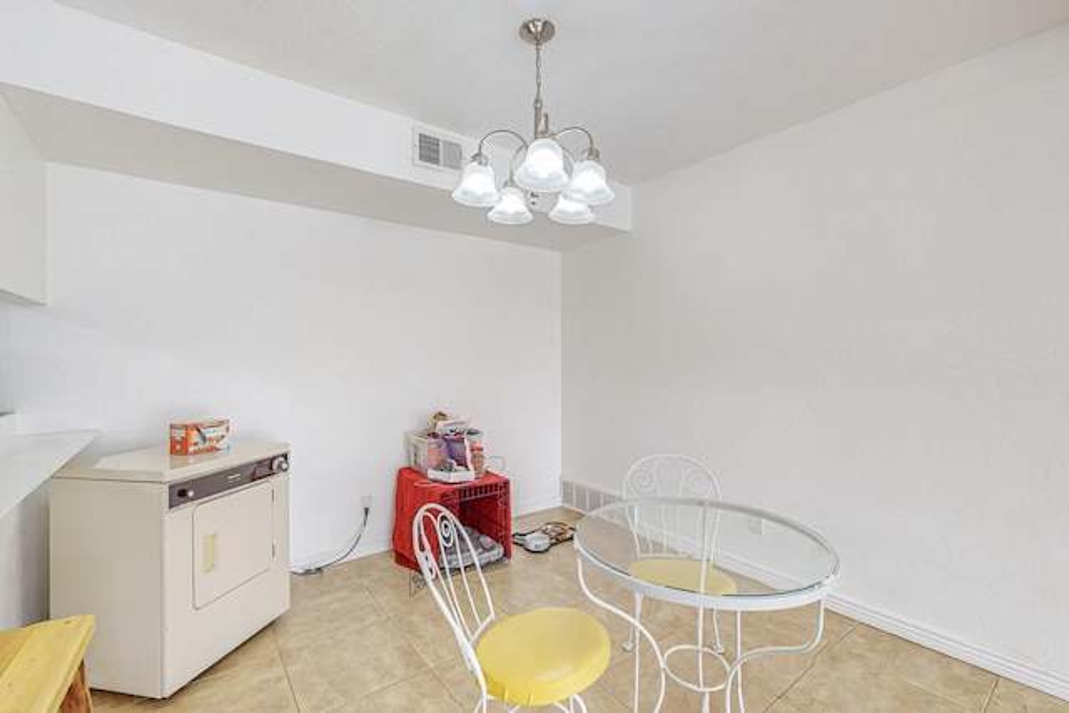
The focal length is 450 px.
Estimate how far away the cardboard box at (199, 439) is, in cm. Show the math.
Edge pixels: (169, 439), (230, 434)
Real size ≈ 27.1 cm
Size in pixels = sqrt((230 - 169)^2 + (439 - 434)^2) = 61 px
Distance = focal length * real size / size in pixels = 450 * 27.1 / 61 = 199.9 cm
